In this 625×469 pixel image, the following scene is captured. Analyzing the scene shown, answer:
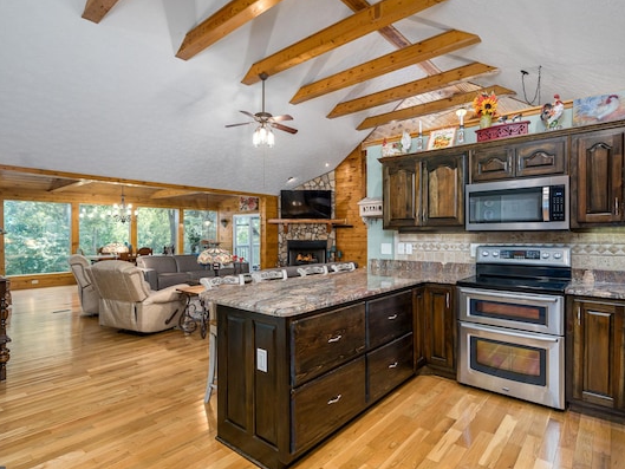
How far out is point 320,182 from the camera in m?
9.47

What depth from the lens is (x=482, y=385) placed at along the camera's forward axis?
283 centimetres

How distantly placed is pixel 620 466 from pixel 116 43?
5.48 metres

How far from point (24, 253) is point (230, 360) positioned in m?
9.67

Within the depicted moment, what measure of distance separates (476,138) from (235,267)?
5.51m

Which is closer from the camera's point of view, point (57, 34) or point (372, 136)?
point (57, 34)

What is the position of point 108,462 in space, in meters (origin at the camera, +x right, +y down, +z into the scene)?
(-1.17, 1.30, 1.99)

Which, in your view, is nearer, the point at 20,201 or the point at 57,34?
the point at 57,34

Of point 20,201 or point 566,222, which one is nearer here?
point 566,222

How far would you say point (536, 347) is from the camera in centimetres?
259

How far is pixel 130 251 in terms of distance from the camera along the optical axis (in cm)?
965

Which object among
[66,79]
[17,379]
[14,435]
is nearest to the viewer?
[14,435]

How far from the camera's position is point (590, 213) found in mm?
2615

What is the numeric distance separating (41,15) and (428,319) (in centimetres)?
456

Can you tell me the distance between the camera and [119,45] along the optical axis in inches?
156

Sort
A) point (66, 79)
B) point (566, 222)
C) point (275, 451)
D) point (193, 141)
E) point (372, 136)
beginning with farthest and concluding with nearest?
1. point (372, 136)
2. point (193, 141)
3. point (66, 79)
4. point (566, 222)
5. point (275, 451)

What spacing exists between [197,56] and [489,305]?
14.2 feet

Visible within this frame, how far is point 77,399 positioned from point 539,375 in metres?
3.54

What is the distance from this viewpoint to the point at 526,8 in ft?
9.53

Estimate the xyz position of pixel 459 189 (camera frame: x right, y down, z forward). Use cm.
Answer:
(128, -39, 314)

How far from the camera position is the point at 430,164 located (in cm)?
328

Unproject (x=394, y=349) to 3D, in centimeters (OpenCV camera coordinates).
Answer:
(63, 90, 277)

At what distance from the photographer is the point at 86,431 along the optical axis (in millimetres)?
2319
